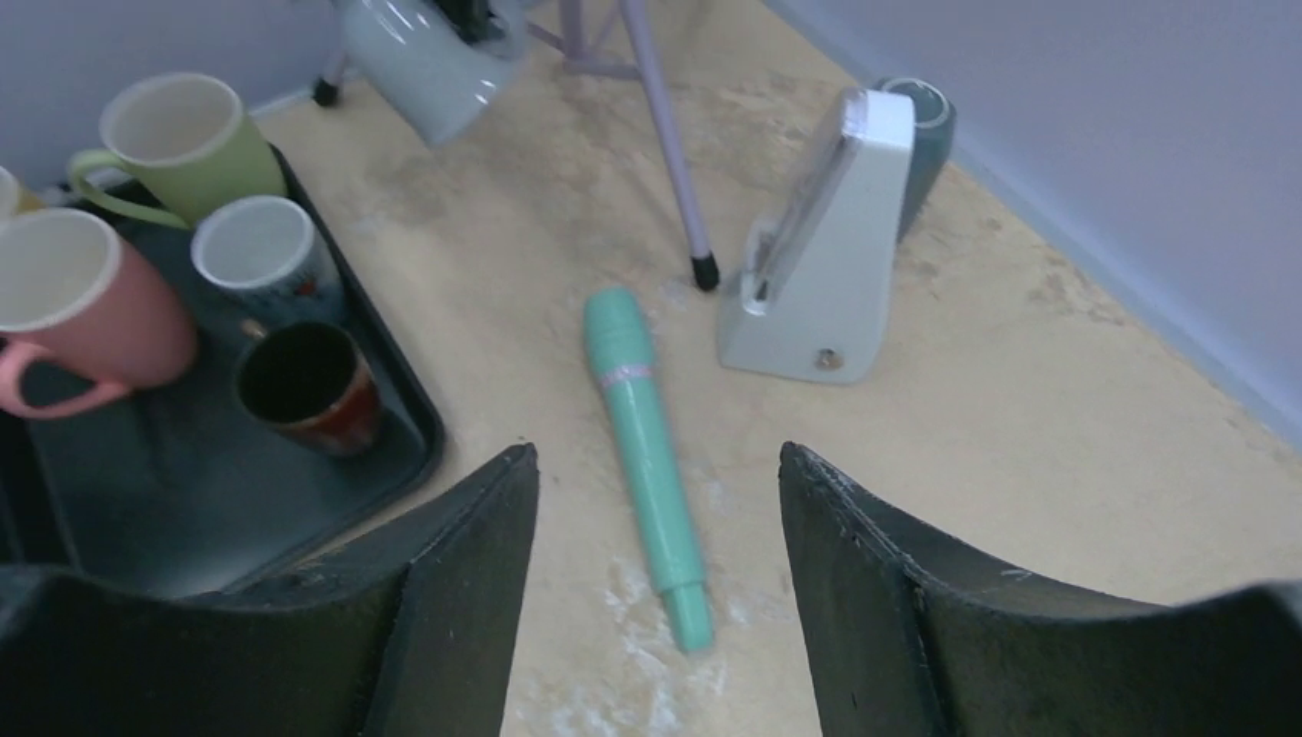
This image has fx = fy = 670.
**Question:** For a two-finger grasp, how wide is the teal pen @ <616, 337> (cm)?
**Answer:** Somewhere near 3.2 centimetres.

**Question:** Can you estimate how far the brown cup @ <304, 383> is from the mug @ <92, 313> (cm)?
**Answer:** Around 11.4 centimetres.

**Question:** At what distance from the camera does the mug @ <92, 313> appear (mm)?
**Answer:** It's roughly 370 millimetres from the lens.

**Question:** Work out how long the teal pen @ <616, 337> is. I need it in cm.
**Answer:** It's about 23.3 centimetres long.

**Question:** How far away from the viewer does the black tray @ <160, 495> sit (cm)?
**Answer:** Approximately 41.9 centimetres.

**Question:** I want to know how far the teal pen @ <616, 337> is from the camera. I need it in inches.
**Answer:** The teal pen @ <616, 337> sits about 17.2 inches away.

